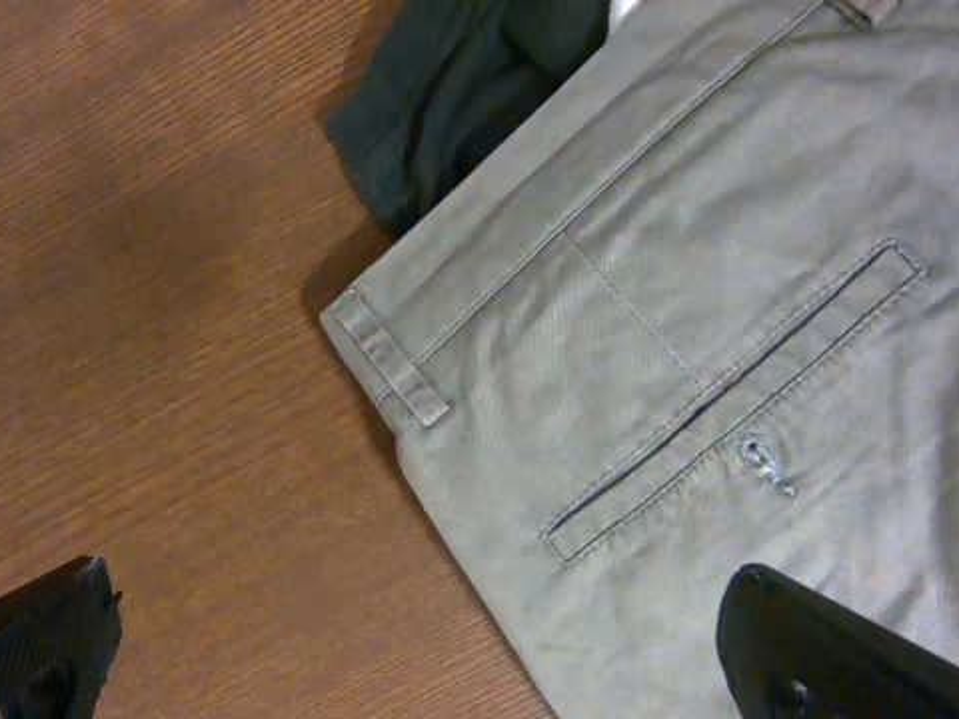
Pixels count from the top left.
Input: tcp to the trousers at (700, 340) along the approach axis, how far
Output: 4.5in
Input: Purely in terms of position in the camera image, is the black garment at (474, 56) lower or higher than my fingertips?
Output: higher
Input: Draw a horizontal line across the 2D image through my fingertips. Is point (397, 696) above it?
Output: no
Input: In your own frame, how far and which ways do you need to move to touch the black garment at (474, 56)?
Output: 0.7in to the right, then 2.9in up, then 6.9in forward
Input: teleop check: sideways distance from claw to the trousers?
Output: 3.5in to the right
